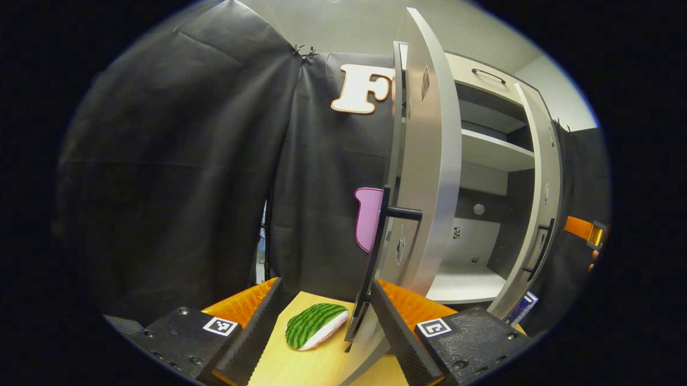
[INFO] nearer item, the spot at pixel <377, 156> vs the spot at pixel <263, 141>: spot at pixel <263, 141>
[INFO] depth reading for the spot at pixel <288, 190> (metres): 0.70
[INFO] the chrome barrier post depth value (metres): chrome barrier post not found
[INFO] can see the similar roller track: no
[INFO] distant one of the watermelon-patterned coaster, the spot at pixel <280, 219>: spot at pixel <280, 219>
